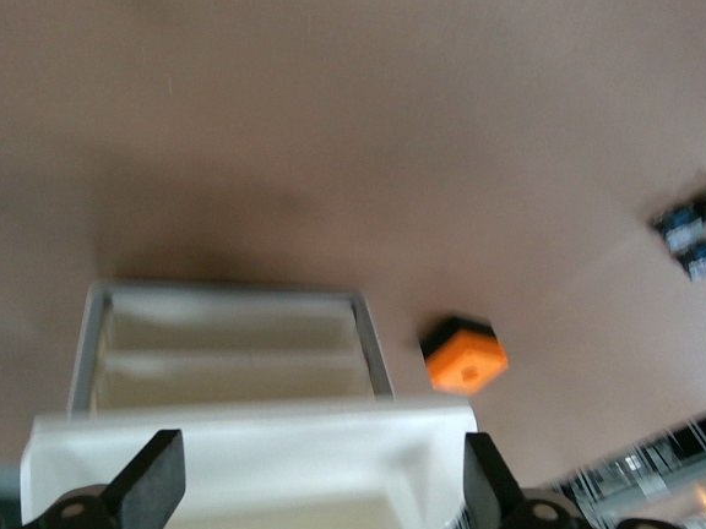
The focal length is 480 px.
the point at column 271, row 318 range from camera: 0.52 m.
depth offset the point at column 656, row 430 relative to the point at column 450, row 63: 0.72 m.
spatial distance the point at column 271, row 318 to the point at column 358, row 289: 0.10 m.
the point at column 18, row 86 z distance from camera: 0.33 m.
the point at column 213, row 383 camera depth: 0.46 m.
